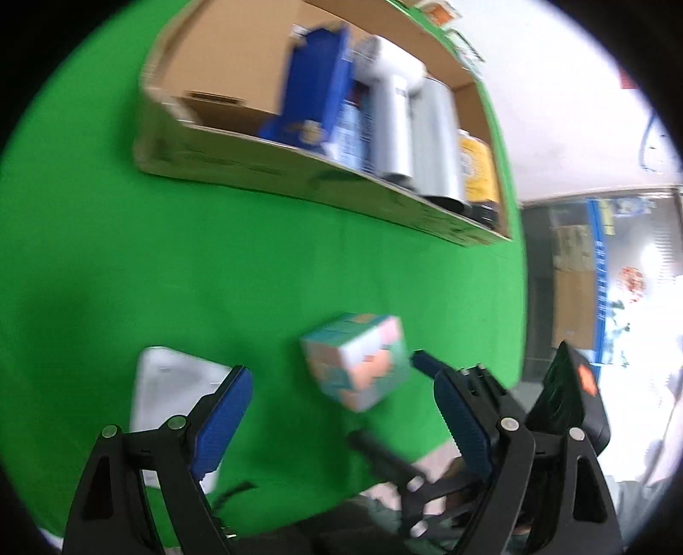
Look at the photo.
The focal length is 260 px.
Q: distance between the grey cylinder at x=440, y=141 and the blue packet at x=316, y=81? (Unit: centimeters) Number only. -> 13.3
Tell me the distance from the camera to the blue packet at x=316, y=81. (Unit: centimeters) Number only. -> 13.3
Which is further off, the cube at x=357, y=361 or pixel x=475, y=148? -> pixel x=475, y=148
what depth is the green cloth at x=171, y=278 at
(Unit: centimeters) Number only. -> 15.1
Is the gap between the camera and the grey cylinder at x=440, y=141 smaller than 10 cm? Yes or no? -> no
Please report the distance between the lens and pixel x=313, y=388. (Unit: centimeters) Number only. -> 21.3
Under 10 cm from the camera, pixel x=393, y=409? Yes or no? -> no
Range to pixel x=247, y=264? (Unit: centimeters) Number only. -> 18.4
